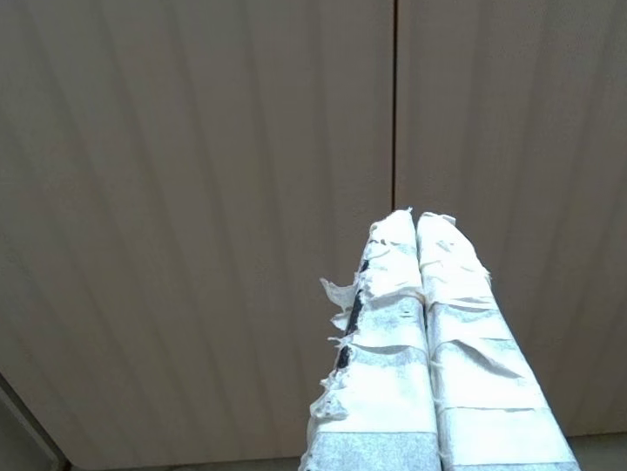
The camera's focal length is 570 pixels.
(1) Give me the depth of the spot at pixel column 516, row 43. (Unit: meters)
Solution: 0.391 m
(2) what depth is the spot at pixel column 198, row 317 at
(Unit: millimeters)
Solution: 580 mm
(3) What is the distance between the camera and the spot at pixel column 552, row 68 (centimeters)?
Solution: 40.1 cm
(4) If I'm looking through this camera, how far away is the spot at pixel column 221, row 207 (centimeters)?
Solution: 48.6 cm
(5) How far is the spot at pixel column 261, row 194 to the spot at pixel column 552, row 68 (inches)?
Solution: 9.6 in
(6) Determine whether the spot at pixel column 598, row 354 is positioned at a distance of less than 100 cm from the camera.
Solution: Yep
